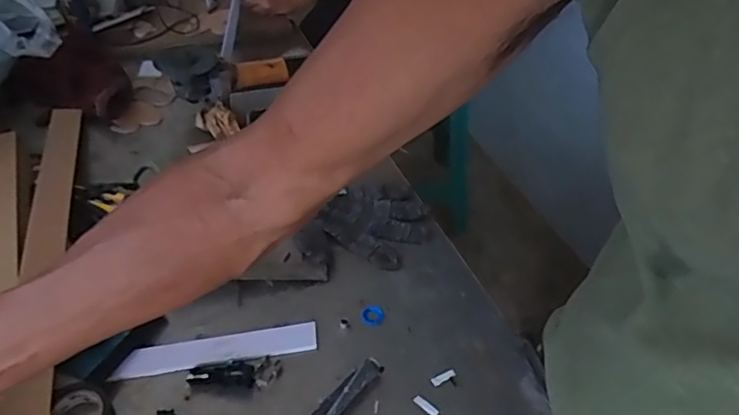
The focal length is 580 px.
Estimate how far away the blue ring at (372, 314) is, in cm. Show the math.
Opposite edges: (360, 315), (384, 315)
Real span ~ 2.6 cm
Span in pixels = 384 - 360 = 24 px
Distance = focal length * real span / span in pixels = 580 * 2.6 / 24 = 62.8 cm
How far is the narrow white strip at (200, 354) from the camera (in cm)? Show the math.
Opposite edges: (117, 367), (316, 335)
Real span ~ 20.2 cm
Span in pixels = sqrt((316 - 117)**2 + (367 - 335)**2) = 202 px
Distance = focal length * real span / span in pixels = 580 * 20.2 / 202 = 58.0 cm
